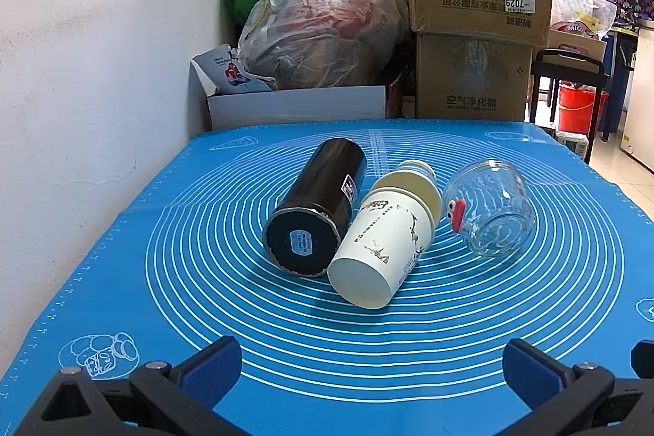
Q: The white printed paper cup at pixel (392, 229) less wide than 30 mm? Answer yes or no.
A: No.
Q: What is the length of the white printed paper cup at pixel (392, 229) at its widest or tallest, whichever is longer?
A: About 98 mm.
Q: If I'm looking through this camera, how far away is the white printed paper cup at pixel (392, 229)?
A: About 294 mm.
